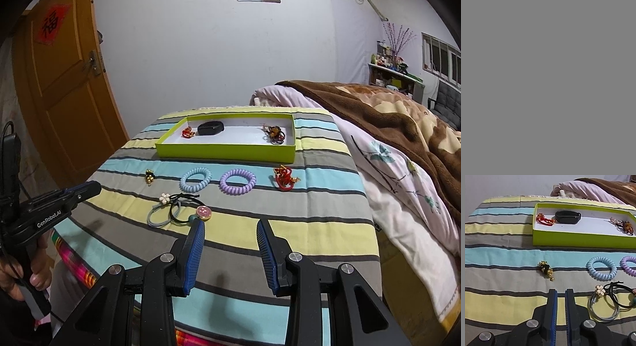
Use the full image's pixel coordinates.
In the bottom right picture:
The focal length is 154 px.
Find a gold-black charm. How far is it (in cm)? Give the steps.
Position in the image: (546, 270)
Edges: (540, 262), (553, 278)
Apparent size = sqrt((553 - 540)^2 + (278 - 262)^2) = 21 px
Real size ≈ 3.4 cm
Depth = focal length * real size / apparent size = 154 * 3.4 / 21 = 24.9 cm
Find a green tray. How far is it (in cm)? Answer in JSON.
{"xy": [589, 241], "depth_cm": 29.9}
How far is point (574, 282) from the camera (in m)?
0.23
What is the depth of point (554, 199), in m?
0.52
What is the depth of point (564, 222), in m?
0.37
